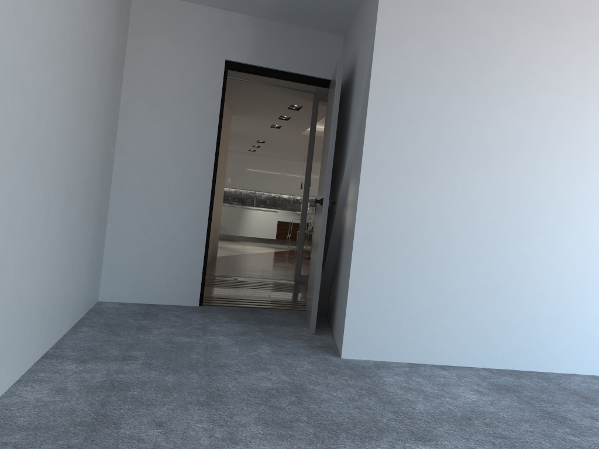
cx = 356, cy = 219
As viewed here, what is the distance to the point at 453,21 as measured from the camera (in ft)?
10.6

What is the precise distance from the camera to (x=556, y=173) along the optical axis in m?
3.34

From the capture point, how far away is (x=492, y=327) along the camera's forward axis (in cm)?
329

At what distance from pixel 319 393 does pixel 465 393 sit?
80cm

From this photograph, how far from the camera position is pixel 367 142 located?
316 centimetres

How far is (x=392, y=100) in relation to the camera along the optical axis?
3183mm

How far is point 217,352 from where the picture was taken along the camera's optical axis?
298 cm

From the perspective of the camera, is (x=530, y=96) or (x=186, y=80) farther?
(x=186, y=80)

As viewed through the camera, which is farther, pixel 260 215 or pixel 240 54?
pixel 260 215

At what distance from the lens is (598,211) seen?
3.39 meters

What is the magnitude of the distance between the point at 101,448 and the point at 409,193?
2.12 metres

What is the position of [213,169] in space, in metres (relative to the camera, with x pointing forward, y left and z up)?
(4.33, 1.20, 0.42)

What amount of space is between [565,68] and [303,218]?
4.13m

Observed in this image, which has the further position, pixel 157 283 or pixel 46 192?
pixel 157 283

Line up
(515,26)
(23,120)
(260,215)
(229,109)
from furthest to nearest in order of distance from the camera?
(260,215)
(229,109)
(515,26)
(23,120)

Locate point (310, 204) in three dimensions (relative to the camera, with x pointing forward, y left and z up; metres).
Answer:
(6.83, 0.61, 0.19)

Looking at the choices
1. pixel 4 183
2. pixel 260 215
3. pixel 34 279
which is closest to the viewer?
pixel 4 183

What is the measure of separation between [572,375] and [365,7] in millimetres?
2864

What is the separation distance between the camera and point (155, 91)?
13.7ft

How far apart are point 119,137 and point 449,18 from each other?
2.70 meters

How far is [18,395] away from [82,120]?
1.53m

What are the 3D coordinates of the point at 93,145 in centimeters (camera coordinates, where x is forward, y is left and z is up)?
(327, 167, 47)

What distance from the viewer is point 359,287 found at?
3.16m
